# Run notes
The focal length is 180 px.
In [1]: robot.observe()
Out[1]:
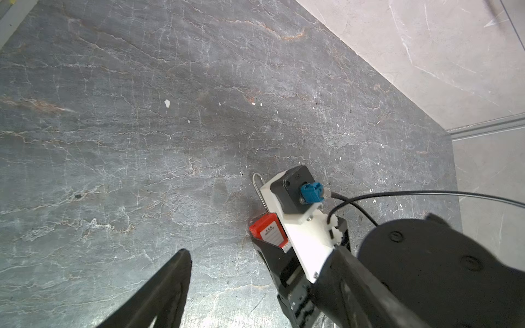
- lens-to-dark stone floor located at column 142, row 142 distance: 22.4 centimetres.
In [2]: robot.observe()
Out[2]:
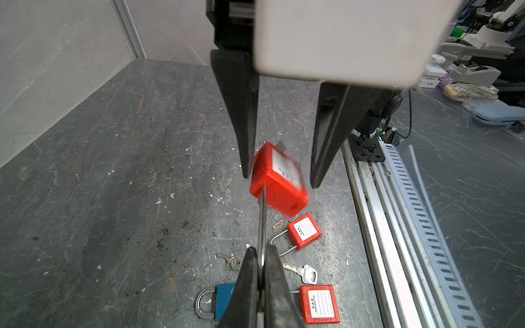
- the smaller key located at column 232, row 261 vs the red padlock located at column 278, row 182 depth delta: 16.6 centimetres.
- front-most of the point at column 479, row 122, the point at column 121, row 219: The point at column 121, row 219.
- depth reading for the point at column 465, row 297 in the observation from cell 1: 7.6 centimetres.
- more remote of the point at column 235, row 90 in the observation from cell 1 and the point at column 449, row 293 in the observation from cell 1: The point at column 235, row 90 in the observation from cell 1.
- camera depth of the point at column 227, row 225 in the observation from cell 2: 32.1 centimetres.
